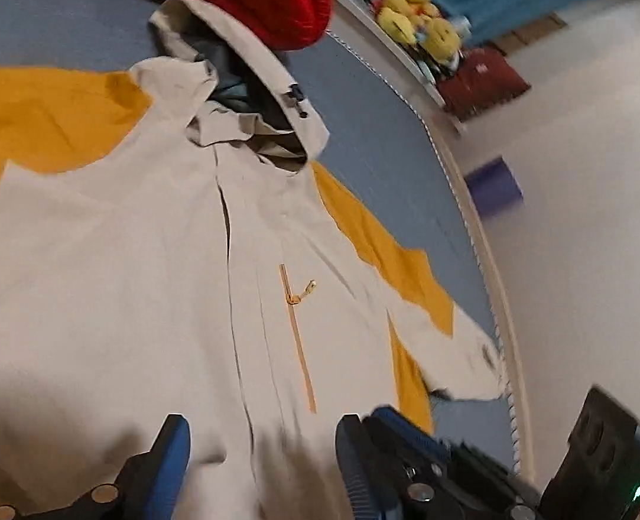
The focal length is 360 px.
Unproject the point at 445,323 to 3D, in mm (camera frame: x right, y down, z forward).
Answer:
(231, 107, 626)

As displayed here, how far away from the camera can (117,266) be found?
0.709 ft

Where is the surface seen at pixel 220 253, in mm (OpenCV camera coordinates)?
(-81, -6, 291)

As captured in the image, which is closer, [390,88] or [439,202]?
[439,202]

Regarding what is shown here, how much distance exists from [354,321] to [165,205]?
24.2cm

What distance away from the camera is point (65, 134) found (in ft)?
0.722

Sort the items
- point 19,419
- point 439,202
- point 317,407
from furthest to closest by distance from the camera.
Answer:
point 439,202 → point 317,407 → point 19,419

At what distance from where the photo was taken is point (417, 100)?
4.217 ft

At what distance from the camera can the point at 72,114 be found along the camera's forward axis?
0.762 feet

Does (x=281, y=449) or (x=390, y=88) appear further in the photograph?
(x=390, y=88)

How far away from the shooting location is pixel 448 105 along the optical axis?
129.5cm

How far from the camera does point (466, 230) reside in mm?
1092

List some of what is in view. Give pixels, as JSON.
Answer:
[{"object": "white wall", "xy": [620, 191]}]

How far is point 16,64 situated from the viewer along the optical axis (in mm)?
221

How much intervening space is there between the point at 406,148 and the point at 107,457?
969 mm

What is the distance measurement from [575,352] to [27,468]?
146.0 cm

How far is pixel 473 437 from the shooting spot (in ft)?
1.950

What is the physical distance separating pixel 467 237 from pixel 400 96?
0.589 meters
